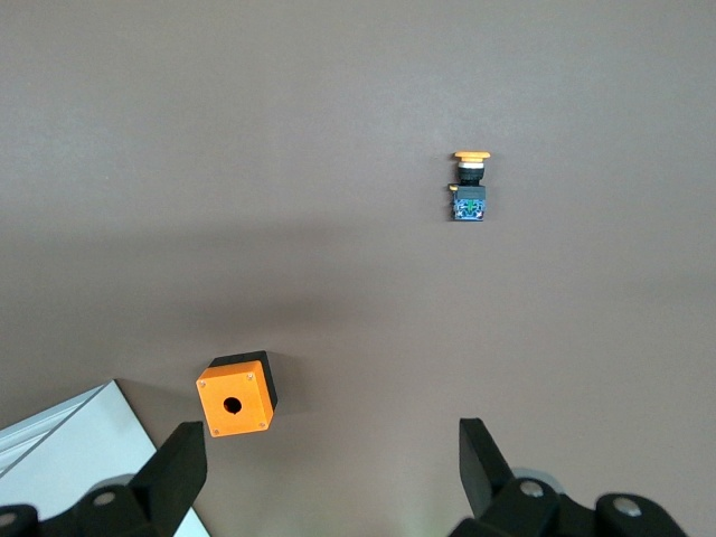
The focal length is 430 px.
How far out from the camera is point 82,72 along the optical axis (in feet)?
1.612

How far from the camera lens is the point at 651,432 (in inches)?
23.06

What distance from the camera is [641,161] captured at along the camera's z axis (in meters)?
0.503

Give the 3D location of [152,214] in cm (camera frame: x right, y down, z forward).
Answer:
(-25.5, -6.9, 52.8)

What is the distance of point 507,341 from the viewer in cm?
55.9

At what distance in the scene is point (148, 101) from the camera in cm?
49.8

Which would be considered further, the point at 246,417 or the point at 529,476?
the point at 529,476

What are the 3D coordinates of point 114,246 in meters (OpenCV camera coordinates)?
(-0.308, -0.030, 0.538)

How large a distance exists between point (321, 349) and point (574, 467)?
1.285 ft

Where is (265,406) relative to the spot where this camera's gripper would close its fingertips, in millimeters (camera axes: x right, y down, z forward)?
(-105, 106, 361)

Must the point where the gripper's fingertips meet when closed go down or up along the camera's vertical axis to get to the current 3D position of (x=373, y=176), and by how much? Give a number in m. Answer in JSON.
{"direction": "up", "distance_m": 0.171}

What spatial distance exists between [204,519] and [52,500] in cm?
26.4

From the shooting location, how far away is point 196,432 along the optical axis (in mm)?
150

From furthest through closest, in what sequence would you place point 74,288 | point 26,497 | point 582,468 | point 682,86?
1. point 582,468
2. point 74,288
3. point 682,86
4. point 26,497

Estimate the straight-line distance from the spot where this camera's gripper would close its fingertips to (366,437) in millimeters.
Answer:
465

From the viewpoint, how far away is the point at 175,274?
545 millimetres

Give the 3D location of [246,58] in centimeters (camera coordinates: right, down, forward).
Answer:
(-12.9, -23.9, 48.5)

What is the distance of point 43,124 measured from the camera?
50.6 centimetres

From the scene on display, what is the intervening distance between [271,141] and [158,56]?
0.156m

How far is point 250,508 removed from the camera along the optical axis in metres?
0.626

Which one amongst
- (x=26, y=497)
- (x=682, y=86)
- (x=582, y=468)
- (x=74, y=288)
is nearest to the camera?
(x=26, y=497)

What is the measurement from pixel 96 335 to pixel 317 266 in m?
0.308

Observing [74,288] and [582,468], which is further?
[582,468]

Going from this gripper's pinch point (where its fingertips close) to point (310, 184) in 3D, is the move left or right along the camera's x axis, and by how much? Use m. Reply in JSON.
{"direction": "left", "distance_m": 0.049}

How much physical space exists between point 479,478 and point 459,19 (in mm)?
488

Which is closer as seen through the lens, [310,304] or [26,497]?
[26,497]

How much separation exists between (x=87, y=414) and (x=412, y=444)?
1.346 feet
